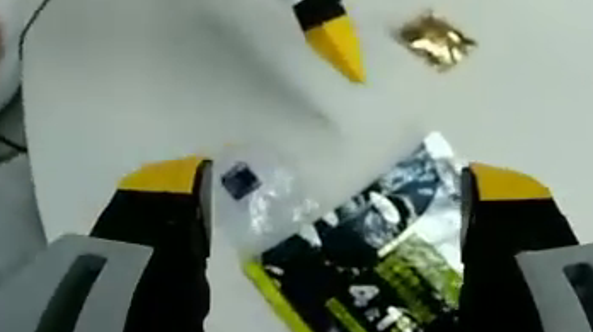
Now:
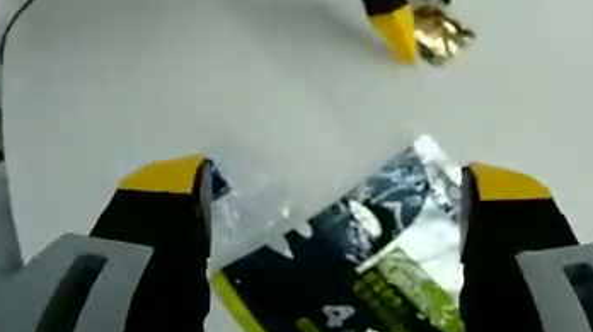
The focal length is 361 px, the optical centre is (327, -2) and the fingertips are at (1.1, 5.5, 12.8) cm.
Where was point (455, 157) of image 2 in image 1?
[462, 154]
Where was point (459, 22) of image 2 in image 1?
[462, 32]
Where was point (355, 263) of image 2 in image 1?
[376, 247]
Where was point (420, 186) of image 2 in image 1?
[431, 179]
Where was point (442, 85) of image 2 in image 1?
[447, 90]
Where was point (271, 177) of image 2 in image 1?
[296, 172]
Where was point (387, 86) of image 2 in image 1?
[398, 89]
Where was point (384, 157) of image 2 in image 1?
[398, 153]
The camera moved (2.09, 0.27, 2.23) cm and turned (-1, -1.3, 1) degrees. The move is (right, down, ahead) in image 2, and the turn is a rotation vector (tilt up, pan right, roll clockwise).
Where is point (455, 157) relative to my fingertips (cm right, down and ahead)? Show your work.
Same point in image 1: (462, 154)
Lens distortion: too large to triangulate
Depth by eye ~ 21.2 cm
Right of the camera ~ 8.5 cm
Down from the camera ~ 10.5 cm
Offset = (right, down, depth) - fingertips = (8.5, 10.5, 21.2) - (1.1, 5.5, 12.8) = (7.4, 5.0, 8.4) cm
Between the fingers? no
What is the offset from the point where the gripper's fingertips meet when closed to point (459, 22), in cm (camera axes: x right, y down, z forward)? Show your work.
Same point in image 1: (462, 32)
Lens distortion: too large to triangulate
Depth by eye ~ 31.6 cm
Right of the camera ~ 12.1 cm
Down from the camera ~ 2.2 cm
Offset = (right, down, depth) - fingertips = (12.1, 2.2, 31.6) - (1.1, 5.5, 12.8) = (11.0, -3.3, 18.8) cm
Between the fingers? no
